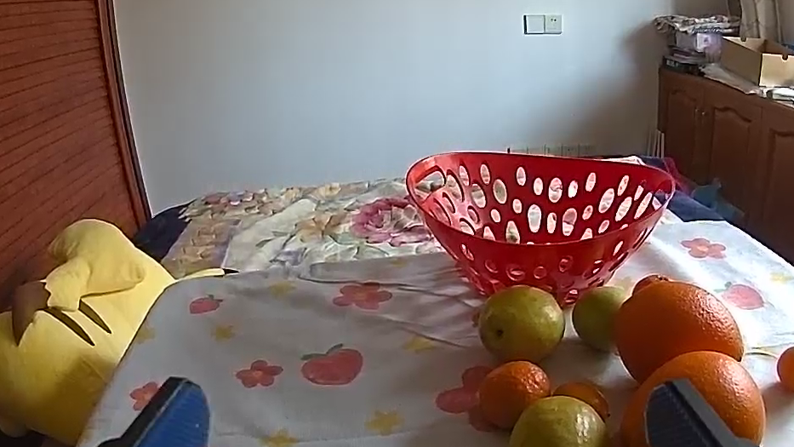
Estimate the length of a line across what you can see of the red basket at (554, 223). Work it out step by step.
Actual span ≈ 18.0 cm
Edge pixels: (425, 221), (647, 236)
Span in the image = √((647 − 425)² + (236 − 221)²) = 223 px
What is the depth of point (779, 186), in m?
1.507
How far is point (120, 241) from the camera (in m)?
0.690
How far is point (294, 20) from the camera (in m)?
2.004
